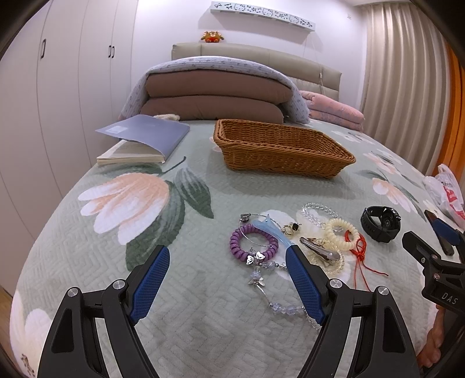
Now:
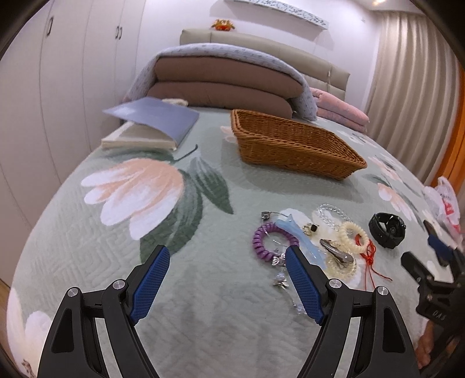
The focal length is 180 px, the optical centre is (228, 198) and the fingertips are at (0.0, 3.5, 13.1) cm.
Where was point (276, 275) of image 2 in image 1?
[251, 274]
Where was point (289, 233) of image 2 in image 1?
[267, 233]
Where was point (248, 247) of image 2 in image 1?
[225, 249]
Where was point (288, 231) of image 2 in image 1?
[266, 232]
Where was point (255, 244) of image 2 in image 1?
[231, 245]
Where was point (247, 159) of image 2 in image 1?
[231, 166]
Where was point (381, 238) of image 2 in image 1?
[374, 233]
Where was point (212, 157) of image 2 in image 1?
[198, 167]
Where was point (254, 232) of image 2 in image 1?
[232, 234]
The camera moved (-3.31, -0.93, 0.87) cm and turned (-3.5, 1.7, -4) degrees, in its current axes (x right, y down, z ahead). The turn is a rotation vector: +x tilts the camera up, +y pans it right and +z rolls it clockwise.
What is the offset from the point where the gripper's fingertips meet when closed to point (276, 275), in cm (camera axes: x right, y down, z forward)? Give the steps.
In image 1: (251, 274)
Lens distortion: too large to triangulate
Depth by eye: about 16.1 cm
Right of the camera: about 4.7 cm
Down from the camera: about 7.5 cm
Offset = (right, down, depth) - fingertips = (4.7, 7.5, 16.1) - (0.0, 3.5, 13.1) = (4.7, 4.0, 3.0) cm
Between the fingers? no
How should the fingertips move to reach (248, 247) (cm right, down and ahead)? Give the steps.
In image 1: (225, 249)
Lens distortion: small
Corrected for the turn = (225, 249) rotated by (3.5, -1.7, 4) degrees = (217, 237)
Shift in x = 217 - 248 = -31 px
Pixels from centre = 217 - 228 = -11 px
Depth = (focal length * move right - pixels from centre * move ahead) / shift = (180 * (-3.31) - (-11) * 0.87) / (-31) = (-595.8 - (-9.57)) / (-31) = -586.23 / (-31) = 18.9 cm
Right of the camera: about 2.1 cm
Down from the camera: about 5.3 cm
Offset = (right, down, depth) - fingertips = (2.1, 5.3, 18.9) - (0.0, 3.5, 13.1) = (2.1, 1.8, 5.8) cm
Between the fingers? no
